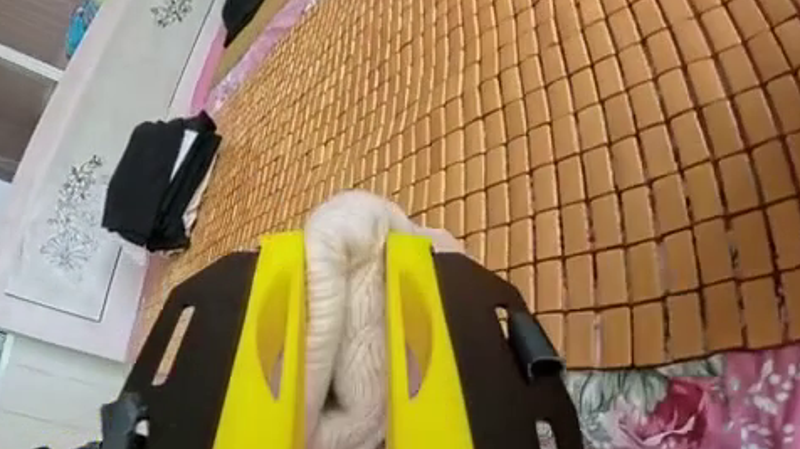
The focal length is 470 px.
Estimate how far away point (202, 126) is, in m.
1.105
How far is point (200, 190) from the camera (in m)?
1.143
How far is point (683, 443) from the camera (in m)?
0.217
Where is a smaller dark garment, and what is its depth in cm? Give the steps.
Position in the image: (150, 195)
Edge pixels: (138, 246), (177, 120)
Size in the image = √((177 - 138)² + (246 - 120)²) = 132 px
Physical size ≈ 31.1 cm
Depth = focal length · physical size / size in the image = 470 · 31.1 / 132 = 110.7 cm
